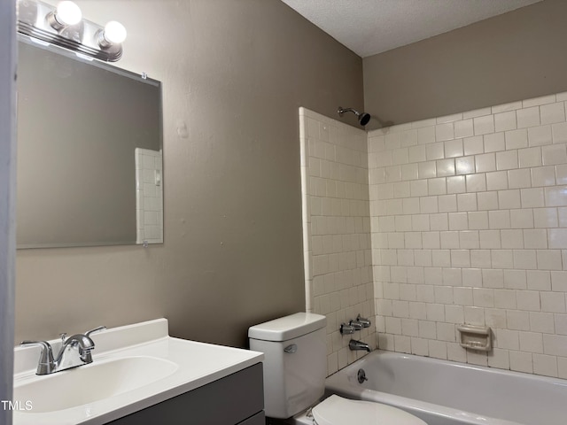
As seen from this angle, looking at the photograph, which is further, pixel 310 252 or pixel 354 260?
pixel 354 260

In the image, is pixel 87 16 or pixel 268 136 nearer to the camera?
pixel 87 16

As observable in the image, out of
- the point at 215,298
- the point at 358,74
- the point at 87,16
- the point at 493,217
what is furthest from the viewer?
the point at 358,74

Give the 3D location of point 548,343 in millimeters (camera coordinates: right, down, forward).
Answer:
(1574, 775, 2391)

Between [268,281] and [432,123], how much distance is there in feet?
5.43

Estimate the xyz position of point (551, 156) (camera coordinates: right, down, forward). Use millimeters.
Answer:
(1592, -334, 2395)

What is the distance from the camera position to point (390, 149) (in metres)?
3.01

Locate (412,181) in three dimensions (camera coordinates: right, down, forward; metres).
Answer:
(0.93, -0.22, 2.90)

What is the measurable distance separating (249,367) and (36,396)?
578 millimetres

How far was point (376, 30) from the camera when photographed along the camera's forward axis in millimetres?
2738

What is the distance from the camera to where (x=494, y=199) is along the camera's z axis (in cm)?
257

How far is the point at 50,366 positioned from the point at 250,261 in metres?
1.00

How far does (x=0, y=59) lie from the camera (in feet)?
1.27

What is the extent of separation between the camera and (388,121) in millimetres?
3035

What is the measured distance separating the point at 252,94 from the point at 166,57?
0.53 m

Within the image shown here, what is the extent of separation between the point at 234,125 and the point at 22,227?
1046 mm

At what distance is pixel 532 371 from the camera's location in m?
2.42

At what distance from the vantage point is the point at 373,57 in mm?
3119

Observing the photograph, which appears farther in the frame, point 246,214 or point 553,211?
point 553,211

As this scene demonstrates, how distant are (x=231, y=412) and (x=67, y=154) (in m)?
0.96

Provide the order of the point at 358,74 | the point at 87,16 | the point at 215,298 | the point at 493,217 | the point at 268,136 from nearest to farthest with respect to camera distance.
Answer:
the point at 87,16, the point at 215,298, the point at 268,136, the point at 493,217, the point at 358,74

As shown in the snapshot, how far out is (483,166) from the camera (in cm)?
262

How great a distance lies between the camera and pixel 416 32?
2783 millimetres
